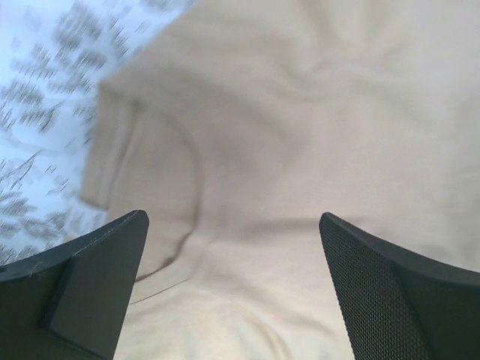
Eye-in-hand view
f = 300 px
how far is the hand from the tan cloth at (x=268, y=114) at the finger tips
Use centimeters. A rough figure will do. Estimated at 8 centimeters.
